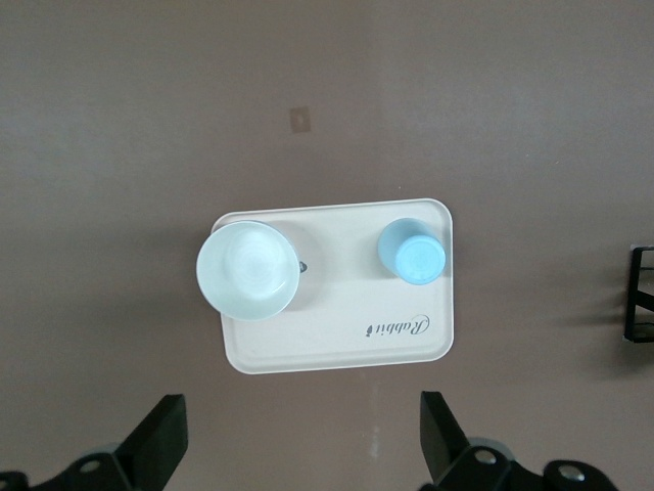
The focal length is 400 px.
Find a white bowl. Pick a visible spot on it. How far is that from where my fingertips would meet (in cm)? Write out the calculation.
Where the fingertips would meet: pixel (305, 399), depth ≈ 16.4 cm
White bowl: pixel (248, 265), depth ≈ 50.0 cm
Forward = object depth - fingertip depth = 50.0 - 16.4 = 33.6 cm
Right of the fingertips ≈ -9.2 cm
Down from the fingertips ≈ -4.3 cm
Straight-line distance = √(forward² + right² + down²) = √(33.6² + (-9.2)² + (-4.3)²) = 35.1 cm
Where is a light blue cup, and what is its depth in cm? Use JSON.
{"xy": [410, 250], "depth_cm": 42.6}
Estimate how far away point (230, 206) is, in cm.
50.3
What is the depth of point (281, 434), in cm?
56.4
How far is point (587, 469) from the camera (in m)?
0.095
